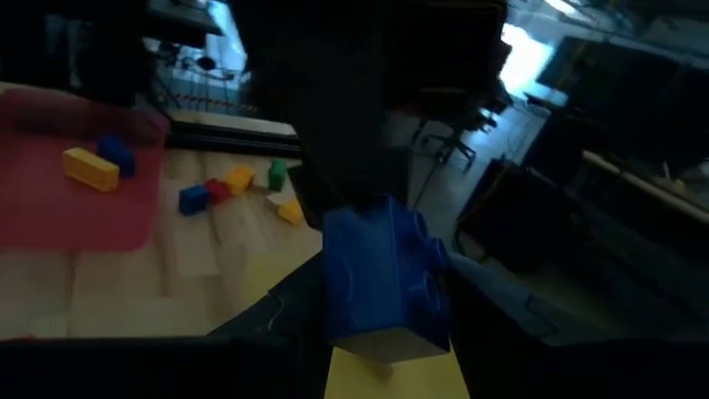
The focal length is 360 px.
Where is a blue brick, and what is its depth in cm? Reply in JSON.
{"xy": [384, 261], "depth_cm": 8.2}
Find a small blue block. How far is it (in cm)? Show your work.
Location: (195, 194)
Edge pixels: (193, 186), (193, 214)
Span in pixels = 214 - 186 = 28 px
Actual span ≈ 3.8 cm
Depth = focal length · actual span / span in pixels = 360 · 3.8 / 28 = 48.9 cm
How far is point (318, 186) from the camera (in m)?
0.16
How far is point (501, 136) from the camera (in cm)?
327.3
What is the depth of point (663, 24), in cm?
246.4
